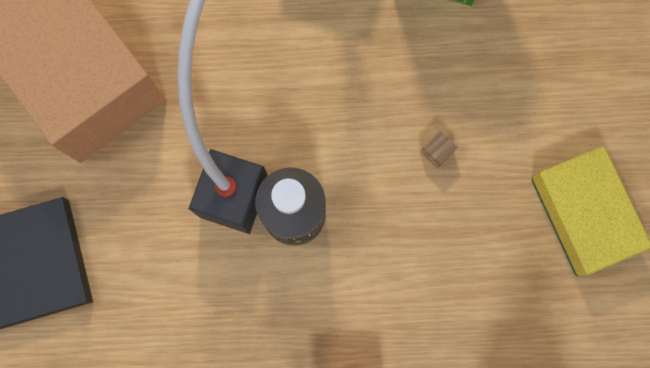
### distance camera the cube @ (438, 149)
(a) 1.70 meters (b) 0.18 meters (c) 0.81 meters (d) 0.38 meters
c

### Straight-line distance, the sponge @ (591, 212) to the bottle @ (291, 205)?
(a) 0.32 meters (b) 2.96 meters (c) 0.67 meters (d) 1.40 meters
a

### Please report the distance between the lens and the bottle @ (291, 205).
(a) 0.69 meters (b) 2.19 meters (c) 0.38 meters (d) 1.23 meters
a

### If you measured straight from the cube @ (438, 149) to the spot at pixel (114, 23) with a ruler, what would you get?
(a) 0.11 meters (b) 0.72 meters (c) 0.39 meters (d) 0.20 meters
c

